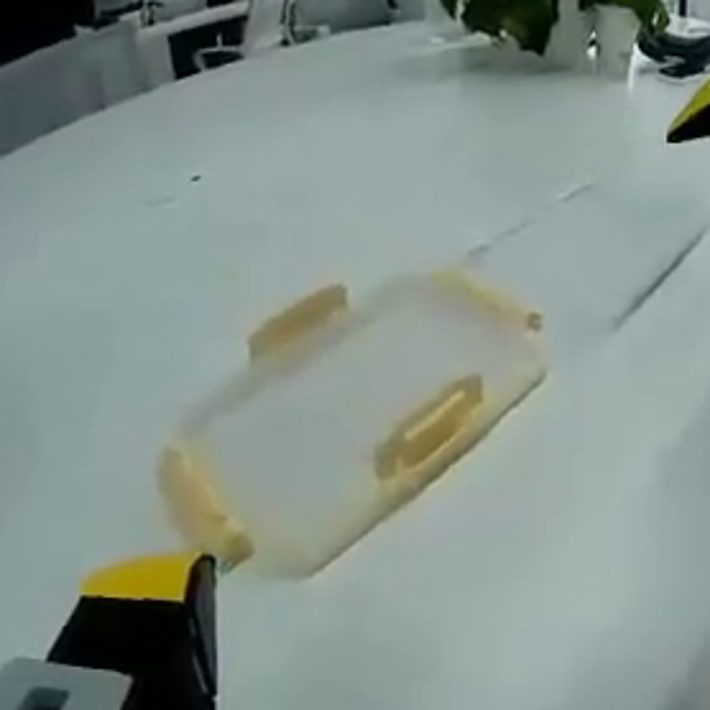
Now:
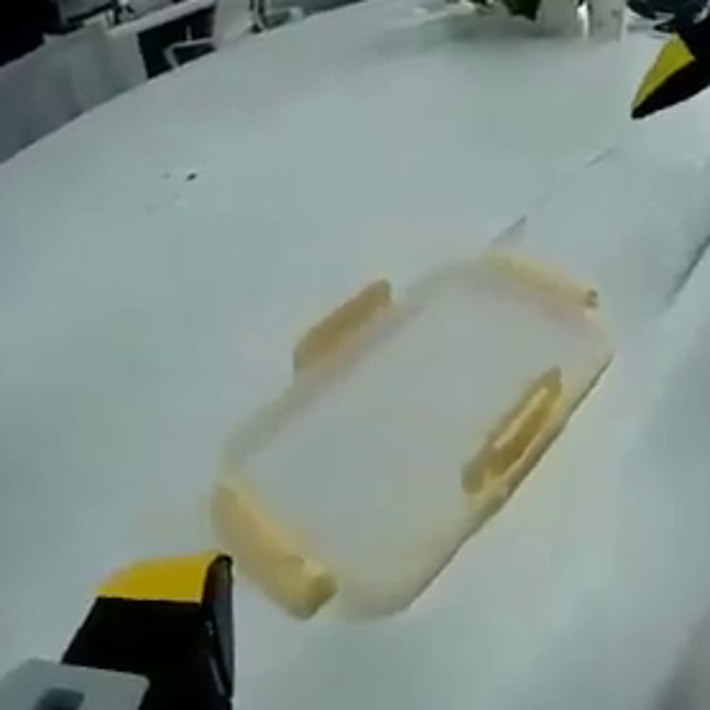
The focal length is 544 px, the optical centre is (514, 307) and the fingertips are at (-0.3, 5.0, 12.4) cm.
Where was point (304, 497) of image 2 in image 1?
[241, 468]
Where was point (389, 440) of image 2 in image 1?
[324, 427]
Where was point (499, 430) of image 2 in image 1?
[411, 422]
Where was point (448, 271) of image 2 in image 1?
[404, 284]
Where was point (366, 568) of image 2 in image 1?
[286, 535]
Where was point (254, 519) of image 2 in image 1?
[194, 482]
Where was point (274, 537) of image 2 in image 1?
[208, 498]
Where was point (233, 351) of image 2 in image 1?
[203, 337]
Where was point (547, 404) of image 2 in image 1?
[465, 407]
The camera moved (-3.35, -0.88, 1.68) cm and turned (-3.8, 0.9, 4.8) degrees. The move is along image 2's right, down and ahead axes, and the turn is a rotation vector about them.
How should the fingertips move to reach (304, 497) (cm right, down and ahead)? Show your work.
Same point in image 1: (241, 468)
Lens distortion: too large to triangulate
Depth ≈ 20.0 cm
Right of the camera ≈ -8.6 cm
Down from the camera ≈ 7.7 cm
From the fingertips = (right, down, depth) - fingertips = (-8.6, 7.7, 20.0) - (-0.3, 5.0, 12.4) = (-8.3, 2.7, 7.6) cm
Is that point where the fingertips would close? no
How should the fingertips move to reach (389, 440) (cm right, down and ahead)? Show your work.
Same point in image 1: (324, 427)
Lens distortion: too large to triangulate
Depth ≈ 22.3 cm
Right of the camera ≈ -5.4 cm
Down from the camera ≈ 5.7 cm
From the fingertips = (right, down, depth) - fingertips = (-5.4, 5.7, 22.3) - (-0.3, 5.0, 12.4) = (-5.1, 0.7, 9.9) cm
Is that point where the fingertips would close? no
